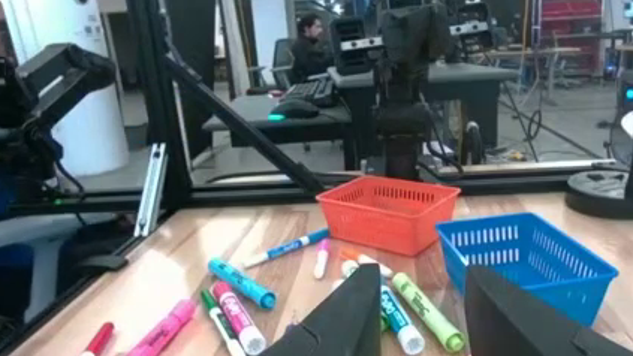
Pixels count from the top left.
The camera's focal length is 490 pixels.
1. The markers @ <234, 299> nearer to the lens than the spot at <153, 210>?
yes
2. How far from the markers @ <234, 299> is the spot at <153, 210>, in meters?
0.314 meters
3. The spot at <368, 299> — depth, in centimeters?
8.4 centimeters
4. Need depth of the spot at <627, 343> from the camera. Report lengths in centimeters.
36.0 centimeters
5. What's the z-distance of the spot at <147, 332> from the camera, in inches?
18.3 inches
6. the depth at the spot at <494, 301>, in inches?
3.2 inches
